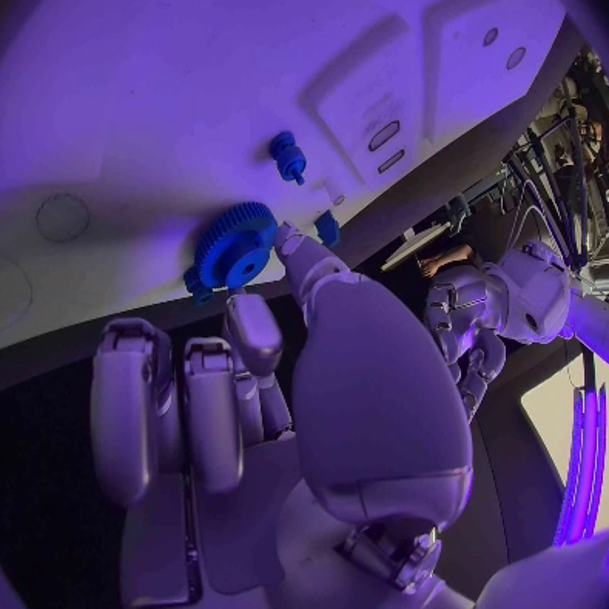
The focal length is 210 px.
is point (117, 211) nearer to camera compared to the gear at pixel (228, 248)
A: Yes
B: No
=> A
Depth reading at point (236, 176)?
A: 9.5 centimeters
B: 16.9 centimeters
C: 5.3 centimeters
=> A
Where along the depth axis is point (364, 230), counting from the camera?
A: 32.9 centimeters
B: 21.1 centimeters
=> A
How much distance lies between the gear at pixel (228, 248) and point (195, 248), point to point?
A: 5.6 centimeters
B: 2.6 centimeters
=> B
